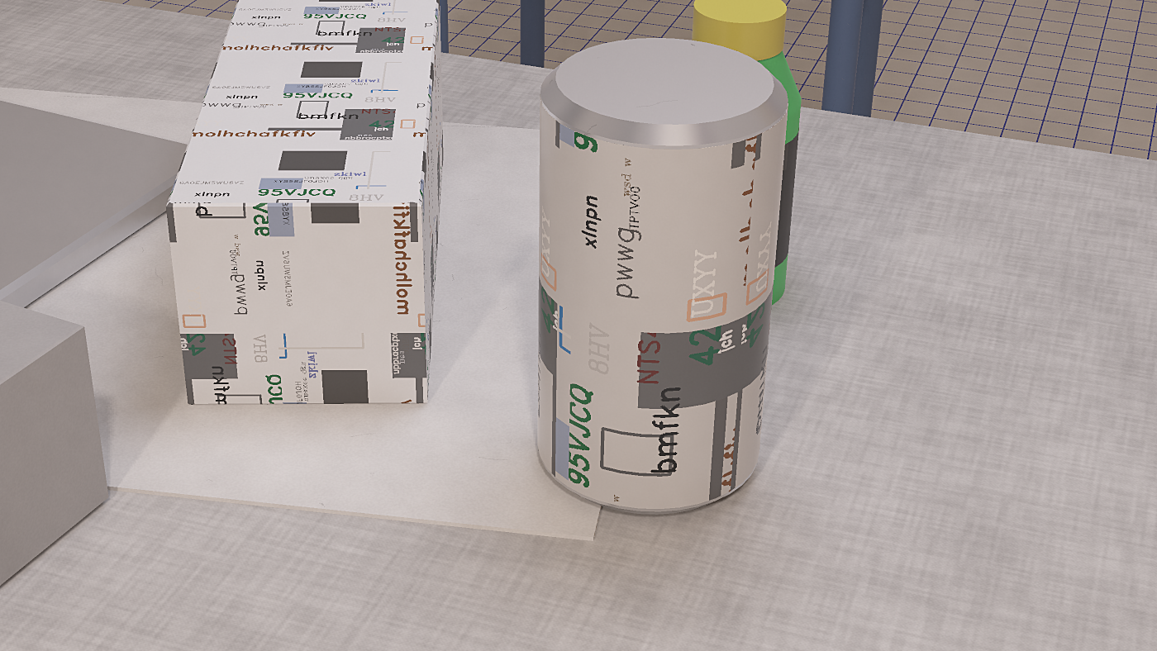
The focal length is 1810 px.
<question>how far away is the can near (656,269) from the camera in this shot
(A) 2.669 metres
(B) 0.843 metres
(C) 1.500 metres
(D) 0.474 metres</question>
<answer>(D)</answer>
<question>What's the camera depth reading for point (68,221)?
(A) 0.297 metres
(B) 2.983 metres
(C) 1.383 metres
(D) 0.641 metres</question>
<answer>(D)</answer>
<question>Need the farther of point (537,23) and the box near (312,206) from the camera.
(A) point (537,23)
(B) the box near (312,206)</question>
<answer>(A)</answer>
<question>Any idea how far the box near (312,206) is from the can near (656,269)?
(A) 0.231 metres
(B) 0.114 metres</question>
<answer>(B)</answer>
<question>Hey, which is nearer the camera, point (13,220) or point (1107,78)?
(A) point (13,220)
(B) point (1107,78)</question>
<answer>(A)</answer>
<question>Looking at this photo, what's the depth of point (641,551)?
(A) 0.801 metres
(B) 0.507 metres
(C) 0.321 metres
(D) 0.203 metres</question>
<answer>(B)</answer>
